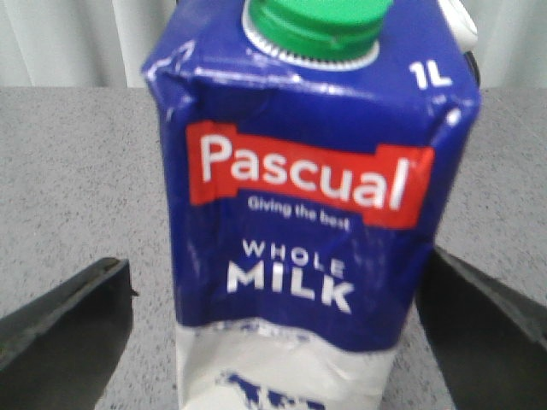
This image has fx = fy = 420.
Estimate the real-world distance between point (489, 249) and the milk at (312, 214). I need it in inches. No need to be exact. Reply in plain English.
Just about 11 inches.
Estimate the real-world distance between point (266, 23) and point (415, 295). I need it in inches. No need to be exact. Reply in plain English.
Just about 3 inches.
Estimate the real-world distance between point (409, 274) and point (381, 56). I need it in inches. No need to be exact. Reply in plain English.
Just about 2 inches.
Estimate the real-world distance between point (30, 88) and the green cap at (315, 20). I need it in inches. No need to be exact. Reply in plain English.
Just about 21 inches.
the camera and the green cap at (315, 20) more than 1 inch apart?
yes
Estimate how far from the lens the milk at (312, 214) is. I need it in inches. No need to be exact. Reply in plain English.
Looks like 4 inches.
Which is nearest the camera out of point (489, 249) and point (409, 274)? Reply in plain English.
That's point (409, 274).
Quick one: depth of point (415, 295) in inches? No need to be exact. Reply in plain English.
It's roughly 4 inches from the lens.
